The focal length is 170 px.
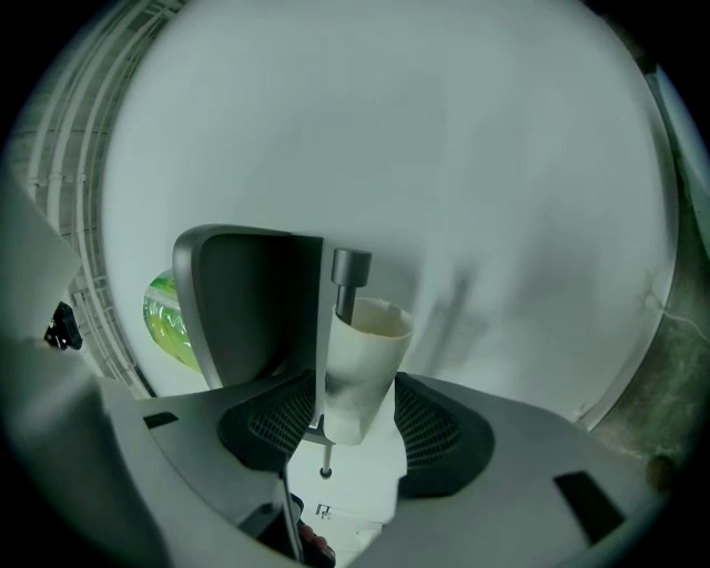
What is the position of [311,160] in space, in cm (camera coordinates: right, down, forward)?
(-3.7, -10.5, 12.1)

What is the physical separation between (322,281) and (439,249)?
4.11 inches

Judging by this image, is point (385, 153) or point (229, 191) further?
point (229, 191)

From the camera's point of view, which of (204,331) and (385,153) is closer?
(204,331)

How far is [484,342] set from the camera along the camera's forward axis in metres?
0.141

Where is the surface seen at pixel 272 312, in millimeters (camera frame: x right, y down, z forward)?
(-77, 26, 147)

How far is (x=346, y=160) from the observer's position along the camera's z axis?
0.385 feet

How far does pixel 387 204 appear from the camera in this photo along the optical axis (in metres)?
0.123

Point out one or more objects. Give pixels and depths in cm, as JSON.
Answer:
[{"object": "old tube", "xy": [362, 371], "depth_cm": 6.7}]

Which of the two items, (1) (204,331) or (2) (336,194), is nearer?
(1) (204,331)

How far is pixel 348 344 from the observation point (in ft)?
0.219

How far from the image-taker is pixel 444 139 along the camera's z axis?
9.9 centimetres

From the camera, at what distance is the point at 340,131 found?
11.0 cm

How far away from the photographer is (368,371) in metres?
0.067

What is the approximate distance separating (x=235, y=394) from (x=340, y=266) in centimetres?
6.8

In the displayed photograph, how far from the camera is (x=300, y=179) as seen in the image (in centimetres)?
12.7

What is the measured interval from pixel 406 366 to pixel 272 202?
0.208 meters

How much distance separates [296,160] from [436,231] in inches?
5.23
